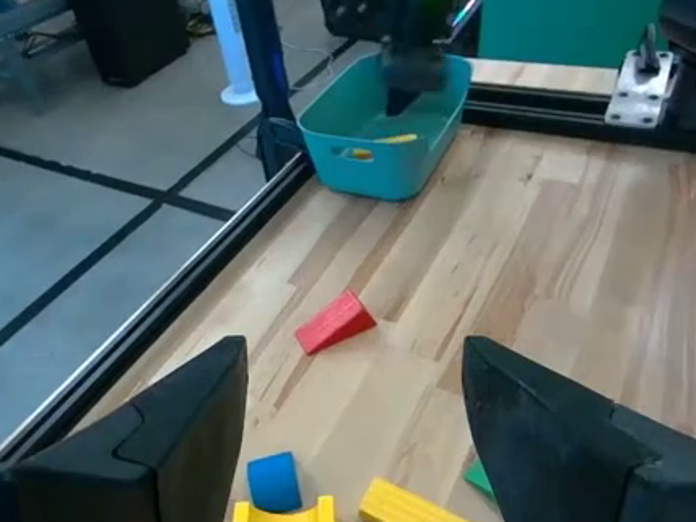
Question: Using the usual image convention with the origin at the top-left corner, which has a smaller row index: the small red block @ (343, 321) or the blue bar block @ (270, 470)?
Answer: The small red block

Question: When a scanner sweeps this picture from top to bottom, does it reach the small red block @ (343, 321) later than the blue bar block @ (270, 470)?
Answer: No

